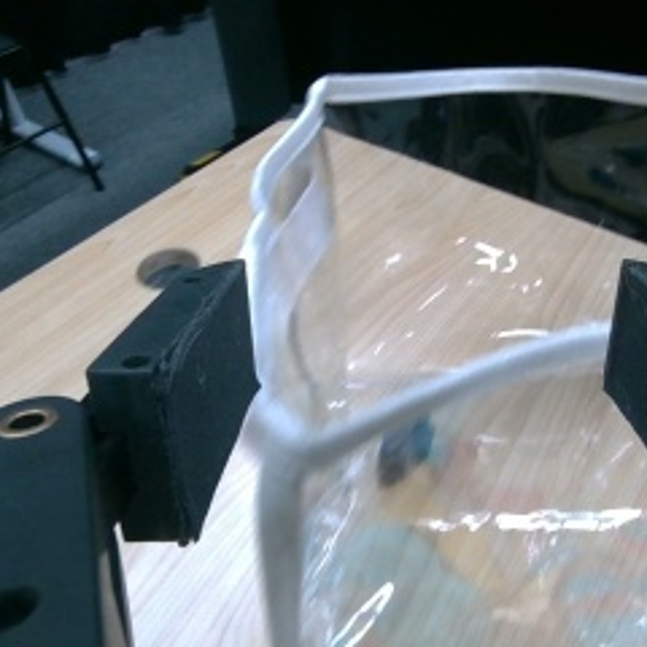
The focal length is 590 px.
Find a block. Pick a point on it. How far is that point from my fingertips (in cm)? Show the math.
Where the fingertips would meet: pixel (424, 298), depth ≈ 10.8 cm
Block: pixel (408, 448), depth ≈ 35.7 cm
Ahead = object depth − fingertip depth = 35.7 − 10.8 = 24.9 cm
Right of the fingertips ≈ 0.1 cm
Down from the fingertips ≈ 8.0 cm
Distance = √(ahead² + right² + down²) = √(24.9² + 0.1² + 8.0²) = 26.2 cm
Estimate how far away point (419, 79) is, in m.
0.289
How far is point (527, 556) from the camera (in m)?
0.315
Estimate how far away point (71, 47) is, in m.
2.236
